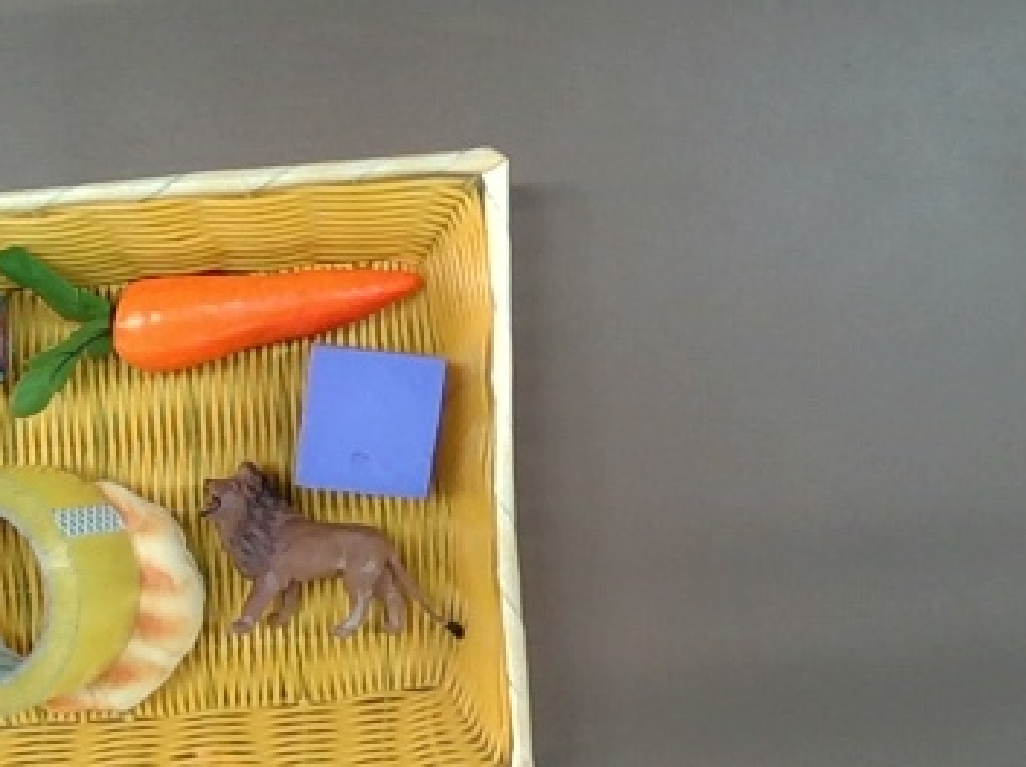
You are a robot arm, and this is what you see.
- the orange carrot at <172, 321> camera range: 20.1 in
- estimated depth of the purple cube: 19.4 in
- the purple cube at <373, 405> ↔ the orange carrot at <172, 321> distance: 4.0 in
